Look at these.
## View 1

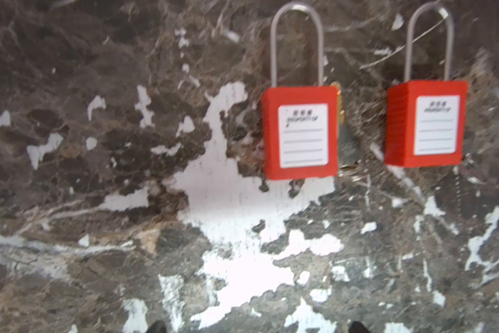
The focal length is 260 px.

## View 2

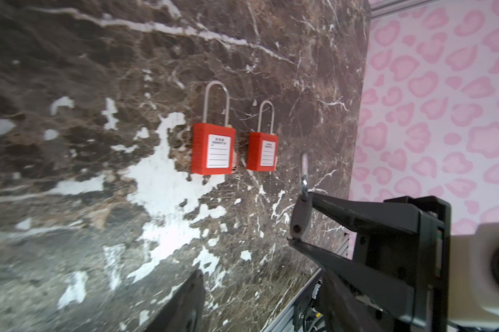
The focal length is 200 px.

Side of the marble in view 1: left.
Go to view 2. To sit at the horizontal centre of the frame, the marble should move right.
